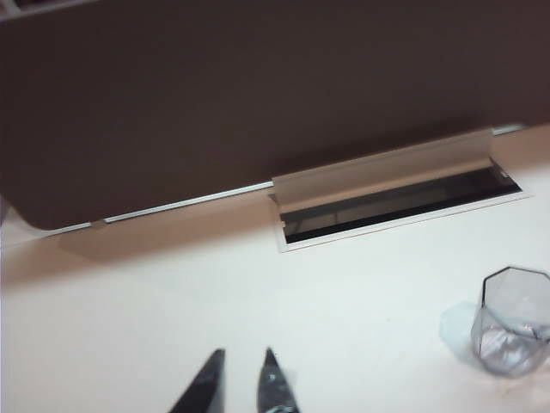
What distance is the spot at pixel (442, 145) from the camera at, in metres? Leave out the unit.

0.651

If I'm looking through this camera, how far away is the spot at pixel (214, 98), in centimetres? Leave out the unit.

54.8

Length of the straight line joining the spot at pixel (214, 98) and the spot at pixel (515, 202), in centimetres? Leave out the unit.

47.2

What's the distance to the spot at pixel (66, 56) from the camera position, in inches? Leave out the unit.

18.6

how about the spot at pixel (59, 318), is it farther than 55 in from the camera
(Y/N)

N

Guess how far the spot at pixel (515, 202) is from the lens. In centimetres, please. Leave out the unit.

59.3

